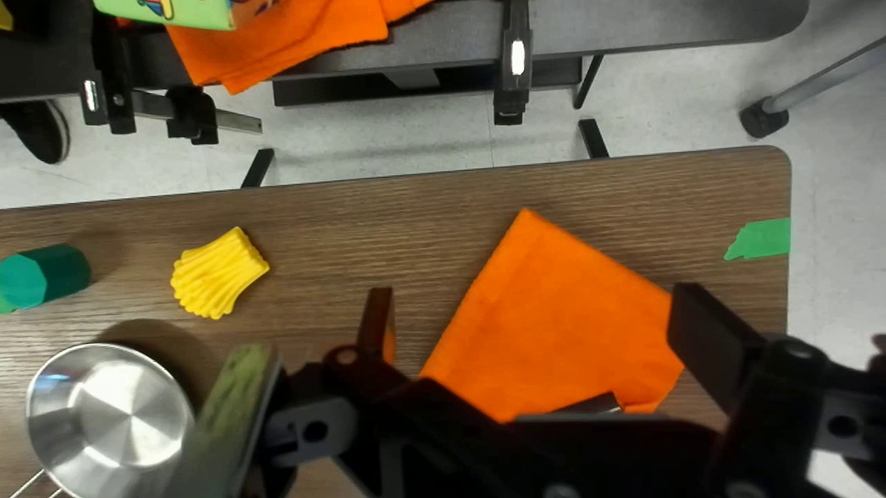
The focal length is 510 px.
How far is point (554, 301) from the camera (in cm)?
34.9
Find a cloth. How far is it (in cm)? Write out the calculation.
Location: (554, 318)
Opposite edges: (469, 289), (660, 403)
Size in the image = √((660 - 469)² + (403 - 289)²) = 222 px
Actual size ≈ 15.1 cm
Distance from the camera = focal length · actual size / size in the image = 510 · 15.1 / 222 = 34.7 cm
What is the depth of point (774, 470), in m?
0.07
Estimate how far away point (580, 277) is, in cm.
34.0
